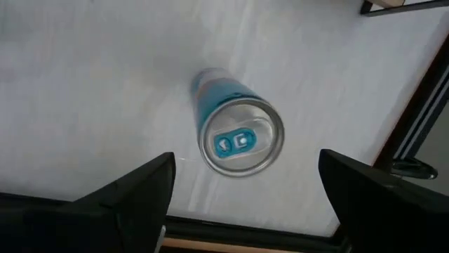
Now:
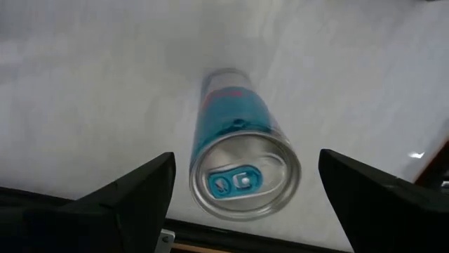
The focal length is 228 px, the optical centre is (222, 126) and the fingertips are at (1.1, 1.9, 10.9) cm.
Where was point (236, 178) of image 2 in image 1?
[236, 139]
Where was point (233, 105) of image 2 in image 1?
[227, 86]
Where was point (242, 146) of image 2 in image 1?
[239, 112]
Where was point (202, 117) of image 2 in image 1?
[200, 100]
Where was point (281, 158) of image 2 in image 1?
[269, 121]
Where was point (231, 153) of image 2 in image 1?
[231, 117]
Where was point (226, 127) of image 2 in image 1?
[227, 97]
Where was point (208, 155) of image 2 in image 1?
[214, 120]
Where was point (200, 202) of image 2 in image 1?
[208, 162]
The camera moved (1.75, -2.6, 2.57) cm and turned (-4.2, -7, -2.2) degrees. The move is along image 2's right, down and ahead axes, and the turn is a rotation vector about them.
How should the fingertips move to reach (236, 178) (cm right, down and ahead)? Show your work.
Same point in image 1: (236, 139)
Lens distortion: small
Corrected for the turn = (236, 139) rotated by (4.2, 7, 2.2) degrees = (264, 123)
Parallax in y = 123 - 178 = -55 px
Pixels from centre = 123 - 126 = -3 px
Depth = (focal length * move down - pixels from centre * move ahead) / parallax = (228 * (-2.6) - (-3) * 2.57) / (-55) = (-592.8 - (-7.71)) / (-55) = -585.09 / (-55) = 10.6 cm
Right of the camera = (x - centre x) * depth / focal length = (236 - 222) * 10.6 / 228 = 0.7 cm
Down from the camera = (y - centre y) * depth / focal length = (178 - 126) * 10.6 / 228 = 2.4 cm
Offset = (right, down, depth) - fingertips = (0.7, 2.4, 10.6) - (1.1, 1.9, 10.9) = (-0.4, 0.5, -0.3) cm
Between the fingers? yes
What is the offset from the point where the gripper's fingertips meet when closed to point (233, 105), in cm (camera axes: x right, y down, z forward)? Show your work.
Same point in image 1: (227, 86)
Lens distortion: small
Corrected for the turn = (227, 86) rotated by (4.2, 7, 2.2) degrees = (257, 69)
Parallax in y = 69 - 105 = -36 px
Pixels from centre = 69 - 126 = -57 px
Depth = (focal length * move down - pixels from centre * move ahead) / parallax = (228 * (-2.6) - (-57) * 2.57) / (-36) = (-592.8 - (-146.49)) / (-36) = -446.31 / (-36) = 12.4 cm
Right of the camera = (x - centre x) * depth / focal length = (233 - 222) * 12.4 / 228 = 0.6 cm
Down from the camera = (y - centre y) * depth / focal length = (105 - 126) * 12.4 / 228 = -1.1 cm
Offset = (right, down, depth) - fingertips = (0.6, -1.1, 12.4) - (1.1, 1.9, 10.9) = (-0.5, -3.0, 1.5) cm
Between the fingers? no
